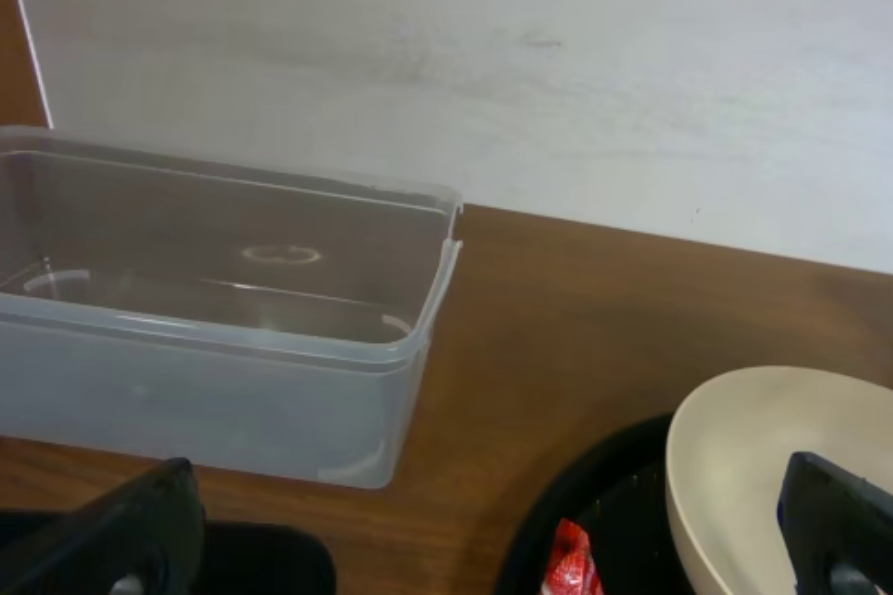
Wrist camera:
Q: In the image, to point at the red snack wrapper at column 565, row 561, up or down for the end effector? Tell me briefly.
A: Down.
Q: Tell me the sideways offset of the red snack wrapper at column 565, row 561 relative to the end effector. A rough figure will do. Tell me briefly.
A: Should be 0.03 meters to the right.
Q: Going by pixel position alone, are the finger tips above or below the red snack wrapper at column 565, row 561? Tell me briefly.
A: In the picture, the finger tips are above the red snack wrapper at column 565, row 561.
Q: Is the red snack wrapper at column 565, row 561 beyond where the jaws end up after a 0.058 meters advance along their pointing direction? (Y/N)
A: Y
